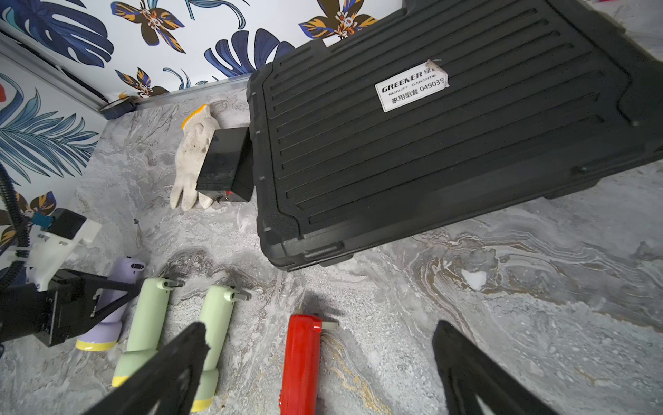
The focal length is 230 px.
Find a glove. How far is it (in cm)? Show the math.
Location: (199, 126)
Opposite edges: (190, 208), (200, 107)
Apparent size = sqrt((200 - 190)^2 + (208 - 107)^2) = 101 px
Real size ≈ 19.6 cm
Distance from the camera = focal length * real size / apparent size = 230 * 19.6 / 101 = 44.6 cm
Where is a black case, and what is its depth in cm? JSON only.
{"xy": [544, 117], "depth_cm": 18.9}
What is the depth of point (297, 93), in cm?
29.7
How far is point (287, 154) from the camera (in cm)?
26.9
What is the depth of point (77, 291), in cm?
29.5
